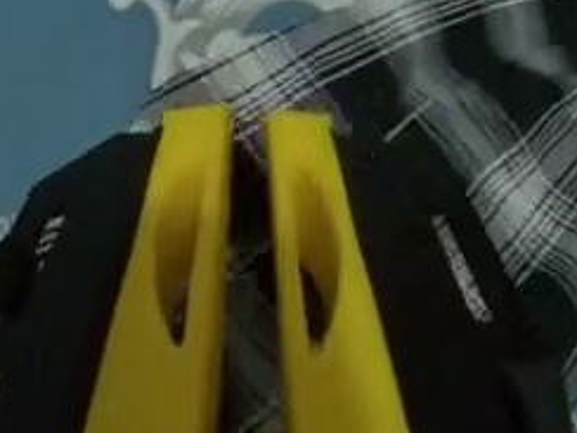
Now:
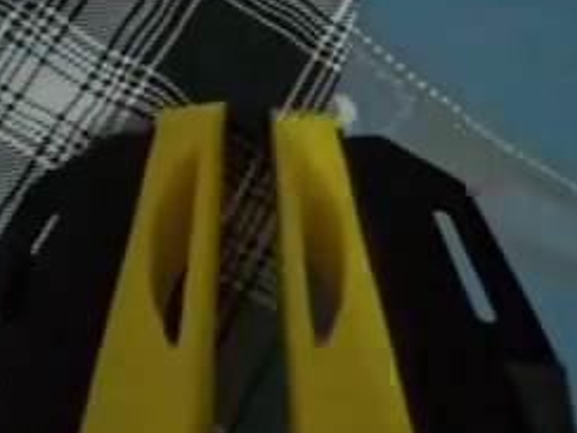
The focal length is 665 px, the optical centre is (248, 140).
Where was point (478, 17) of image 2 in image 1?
out of view
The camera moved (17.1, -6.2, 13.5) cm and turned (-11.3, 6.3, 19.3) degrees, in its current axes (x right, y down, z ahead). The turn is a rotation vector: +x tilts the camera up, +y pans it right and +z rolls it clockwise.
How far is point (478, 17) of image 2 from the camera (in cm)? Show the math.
Same point in image 1: out of view, so can't triangulate
Depth ≈ 27.2 cm
